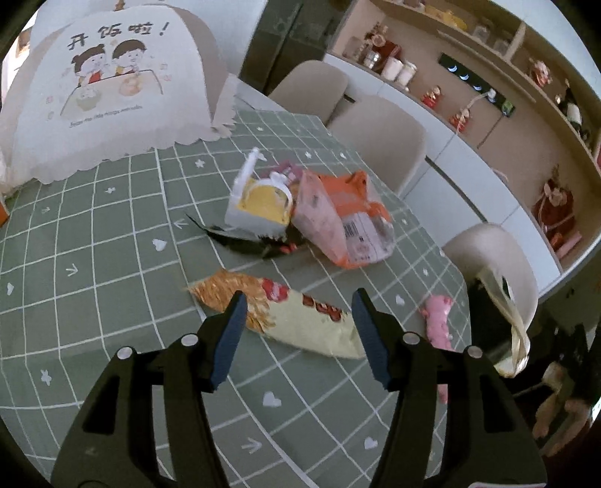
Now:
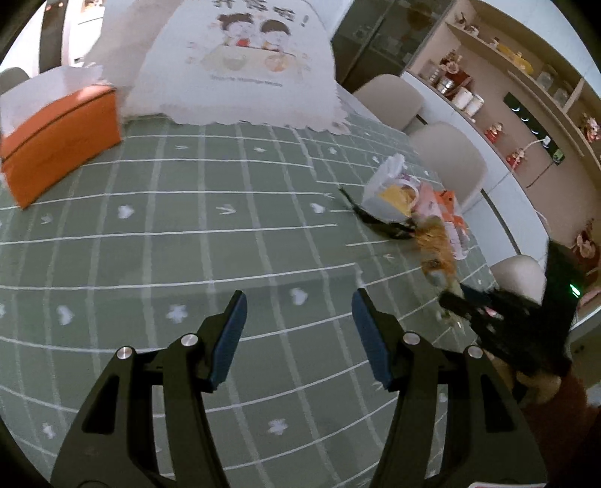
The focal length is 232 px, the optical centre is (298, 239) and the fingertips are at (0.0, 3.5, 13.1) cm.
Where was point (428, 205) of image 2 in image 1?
[311, 202]
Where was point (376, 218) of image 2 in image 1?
[235, 238]
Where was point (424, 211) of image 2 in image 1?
[306, 212]
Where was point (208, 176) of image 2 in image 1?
[60, 237]
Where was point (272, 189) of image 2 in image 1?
[113, 235]
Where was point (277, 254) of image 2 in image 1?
[110, 311]
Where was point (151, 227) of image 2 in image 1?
[23, 300]
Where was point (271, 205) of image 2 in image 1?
[111, 254]
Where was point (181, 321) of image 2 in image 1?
[49, 384]
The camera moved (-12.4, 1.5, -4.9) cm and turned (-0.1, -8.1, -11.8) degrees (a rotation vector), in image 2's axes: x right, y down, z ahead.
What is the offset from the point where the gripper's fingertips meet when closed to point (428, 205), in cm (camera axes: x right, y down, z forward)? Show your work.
Same point in image 1: (311, 202)
Lens distortion: too large to triangulate
Depth by eye ≈ 27.2 cm
Right of the camera ≈ 17.4 cm
Down from the camera ≈ -4.6 cm
Offset = (right, down, depth) - fingertips = (17.4, -4.6, 27.2) - (0.0, 3.5, 13.1) = (17.4, -8.1, 14.1) cm
Would the fingertips close on that exact spot? no
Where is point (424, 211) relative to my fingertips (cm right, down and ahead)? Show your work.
Same point in image 1: (306, 212)
Lens distortion: too large to triangulate
Depth by eye ≈ 27.2 cm
Right of the camera ≈ 16.7 cm
Down from the camera ≈ -3.6 cm
Offset = (right, down, depth) - fingertips = (16.7, -3.6, 27.2) - (0.0, 3.5, 13.1) = (16.7, -7.1, 14.1) cm
Would the fingertips close on that exact spot? no
